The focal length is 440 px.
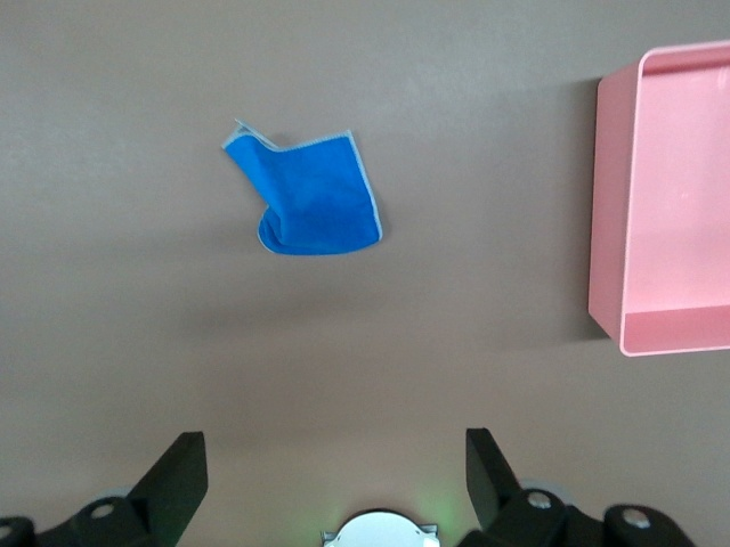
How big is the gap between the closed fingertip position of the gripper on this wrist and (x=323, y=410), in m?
0.51

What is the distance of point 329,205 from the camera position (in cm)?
53.6

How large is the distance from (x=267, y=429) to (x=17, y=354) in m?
0.38

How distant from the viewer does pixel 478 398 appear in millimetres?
634

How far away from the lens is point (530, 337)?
606mm

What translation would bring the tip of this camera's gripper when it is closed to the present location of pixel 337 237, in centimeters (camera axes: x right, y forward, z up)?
(-2.6, 37.6, 10.6)

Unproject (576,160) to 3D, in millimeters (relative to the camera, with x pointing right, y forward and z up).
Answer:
(256, 538, 142)

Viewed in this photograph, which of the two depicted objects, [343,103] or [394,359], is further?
[394,359]

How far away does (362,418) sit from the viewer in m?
0.65

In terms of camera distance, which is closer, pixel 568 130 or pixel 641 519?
pixel 641 519

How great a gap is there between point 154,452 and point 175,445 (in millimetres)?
641

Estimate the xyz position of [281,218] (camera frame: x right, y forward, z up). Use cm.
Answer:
(-9.7, 49.5, 6.4)

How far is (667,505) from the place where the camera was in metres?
0.68

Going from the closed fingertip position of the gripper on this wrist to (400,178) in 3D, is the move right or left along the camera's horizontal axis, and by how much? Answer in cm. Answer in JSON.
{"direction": "right", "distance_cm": 5.2}

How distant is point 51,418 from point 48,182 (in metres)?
0.36

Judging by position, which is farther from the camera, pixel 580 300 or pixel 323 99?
pixel 580 300

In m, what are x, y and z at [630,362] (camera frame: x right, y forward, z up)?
(0.367, 0.613, -0.123)

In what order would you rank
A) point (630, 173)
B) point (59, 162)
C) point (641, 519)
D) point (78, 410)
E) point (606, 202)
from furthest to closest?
point (78, 410)
point (59, 162)
point (606, 202)
point (630, 173)
point (641, 519)

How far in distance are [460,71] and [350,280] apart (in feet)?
0.95

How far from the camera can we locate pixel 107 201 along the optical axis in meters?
0.57

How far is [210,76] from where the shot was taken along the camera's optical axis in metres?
0.52

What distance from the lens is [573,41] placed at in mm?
502

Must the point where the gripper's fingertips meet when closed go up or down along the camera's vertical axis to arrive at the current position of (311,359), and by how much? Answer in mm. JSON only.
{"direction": "down", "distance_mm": 59}

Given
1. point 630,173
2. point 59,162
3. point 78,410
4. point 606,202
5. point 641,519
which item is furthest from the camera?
point 78,410

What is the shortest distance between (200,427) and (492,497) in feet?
2.08

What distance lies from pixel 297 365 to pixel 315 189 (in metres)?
0.25

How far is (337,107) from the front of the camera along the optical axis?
530 mm
